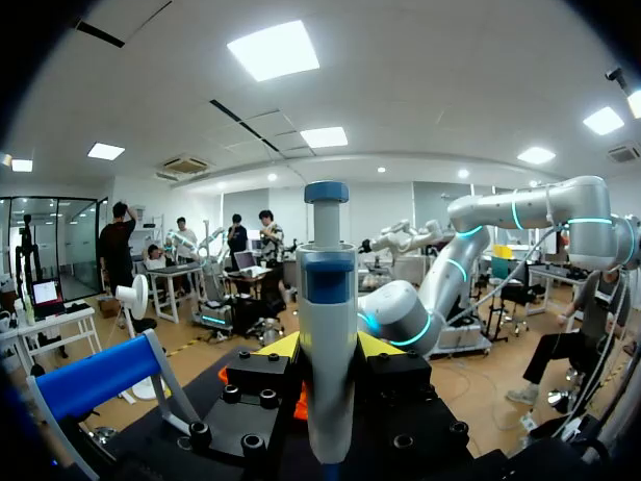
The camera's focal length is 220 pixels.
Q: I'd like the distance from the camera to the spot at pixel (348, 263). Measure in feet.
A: ~0.3 ft
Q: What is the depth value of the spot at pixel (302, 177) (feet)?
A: ~15.7 ft
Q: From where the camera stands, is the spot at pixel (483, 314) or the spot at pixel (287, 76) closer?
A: The spot at pixel (287, 76)
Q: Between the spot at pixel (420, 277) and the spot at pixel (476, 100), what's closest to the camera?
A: The spot at pixel (476, 100)
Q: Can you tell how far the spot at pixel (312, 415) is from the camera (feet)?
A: ~0.3 ft
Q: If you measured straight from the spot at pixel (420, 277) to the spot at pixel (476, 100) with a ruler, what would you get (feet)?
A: ~13.6 ft
